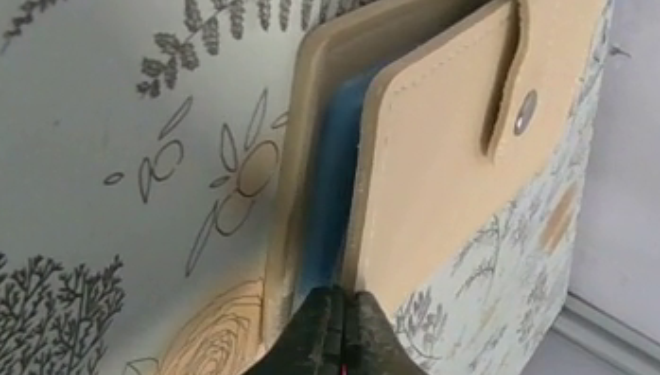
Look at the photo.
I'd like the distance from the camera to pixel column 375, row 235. 14.4 centimetres
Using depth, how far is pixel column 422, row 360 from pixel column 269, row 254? 17.4 centimetres
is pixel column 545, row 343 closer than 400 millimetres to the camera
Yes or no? No
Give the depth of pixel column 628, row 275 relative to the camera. 53.2 centimetres
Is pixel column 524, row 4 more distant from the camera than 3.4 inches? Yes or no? Yes
